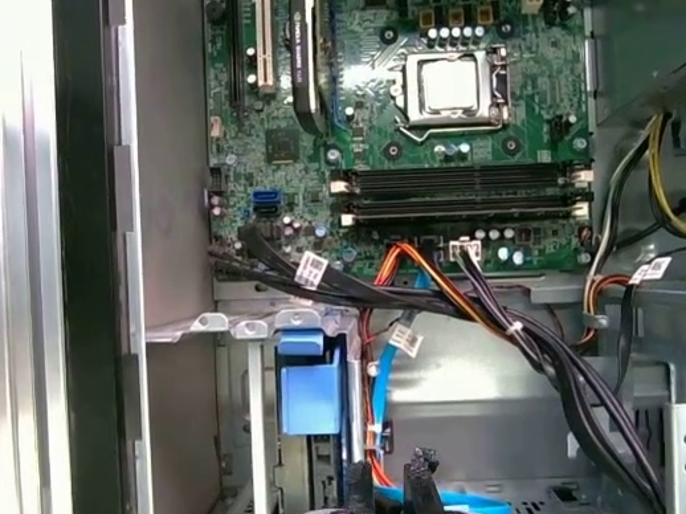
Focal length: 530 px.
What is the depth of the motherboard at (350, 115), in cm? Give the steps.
Physical span ≈ 24.2 cm
Opposite edges: (209, 115), (587, 115)
Span in the image = 587 - 209 = 378 px
Distance = focal length * physical span / span in the image = 530 * 24.2 / 378 = 33.9 cm
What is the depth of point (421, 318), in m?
0.352
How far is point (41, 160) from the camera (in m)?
0.363
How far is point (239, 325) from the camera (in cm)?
20.0
